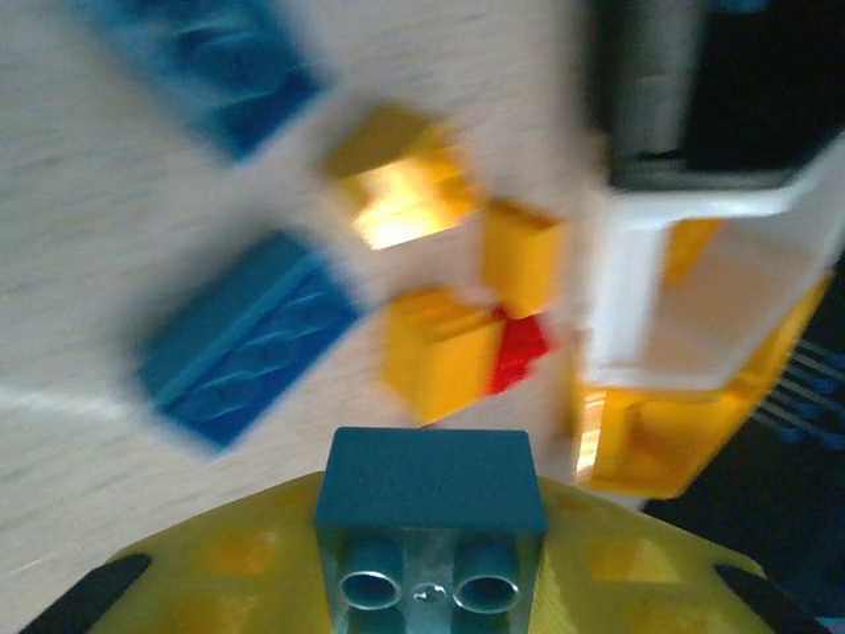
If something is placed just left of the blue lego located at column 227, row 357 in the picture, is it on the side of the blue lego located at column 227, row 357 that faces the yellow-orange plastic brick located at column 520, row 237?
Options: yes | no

no

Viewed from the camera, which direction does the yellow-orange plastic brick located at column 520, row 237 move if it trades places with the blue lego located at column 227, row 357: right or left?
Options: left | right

left

